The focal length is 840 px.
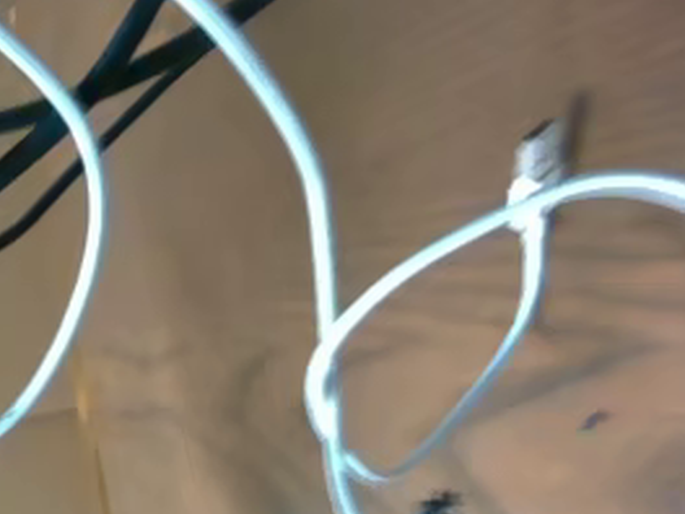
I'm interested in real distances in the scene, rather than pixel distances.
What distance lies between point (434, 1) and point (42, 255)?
74.5 cm

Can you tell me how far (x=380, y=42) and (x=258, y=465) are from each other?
0.266m

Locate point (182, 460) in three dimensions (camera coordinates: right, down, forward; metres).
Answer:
(-0.117, 0.149, 0.603)

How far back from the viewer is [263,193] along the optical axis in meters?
0.404

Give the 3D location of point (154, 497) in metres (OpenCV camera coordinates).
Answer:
(-0.163, 0.208, 0.706)

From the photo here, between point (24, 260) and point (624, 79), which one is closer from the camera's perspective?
point (624, 79)

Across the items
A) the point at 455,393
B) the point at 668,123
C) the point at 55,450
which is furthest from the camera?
the point at 55,450

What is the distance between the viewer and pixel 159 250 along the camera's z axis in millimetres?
568

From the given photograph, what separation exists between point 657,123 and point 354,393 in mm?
184

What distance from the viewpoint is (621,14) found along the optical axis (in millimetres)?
212

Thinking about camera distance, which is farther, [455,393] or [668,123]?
[455,393]

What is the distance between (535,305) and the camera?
25.3 cm

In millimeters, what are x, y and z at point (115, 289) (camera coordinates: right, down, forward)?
(-196, 28, 706)

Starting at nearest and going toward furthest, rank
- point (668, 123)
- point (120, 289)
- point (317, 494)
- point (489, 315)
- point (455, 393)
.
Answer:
point (668, 123) < point (489, 315) < point (455, 393) < point (317, 494) < point (120, 289)

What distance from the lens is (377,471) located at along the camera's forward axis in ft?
1.150

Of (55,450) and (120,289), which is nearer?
(120,289)

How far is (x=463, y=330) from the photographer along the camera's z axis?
0.284 metres

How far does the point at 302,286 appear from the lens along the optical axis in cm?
38.3

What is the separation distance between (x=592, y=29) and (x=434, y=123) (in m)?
0.069

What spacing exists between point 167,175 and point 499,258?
0.313 meters

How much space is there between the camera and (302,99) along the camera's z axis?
354 millimetres

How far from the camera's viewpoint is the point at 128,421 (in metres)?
0.751

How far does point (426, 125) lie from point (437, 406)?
0.097 meters
